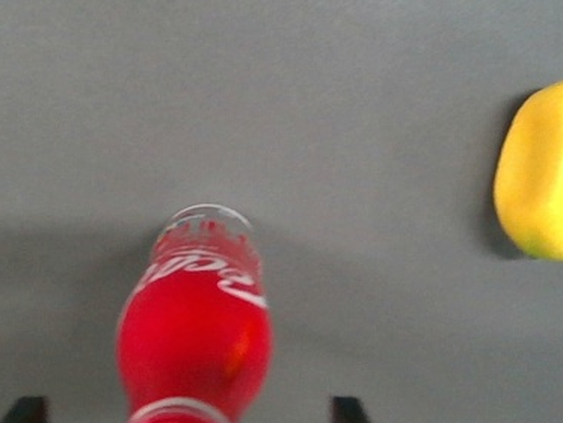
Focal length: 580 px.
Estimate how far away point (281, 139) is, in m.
0.287
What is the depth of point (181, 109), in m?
0.284
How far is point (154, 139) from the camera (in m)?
0.287
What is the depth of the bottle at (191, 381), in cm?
16.2
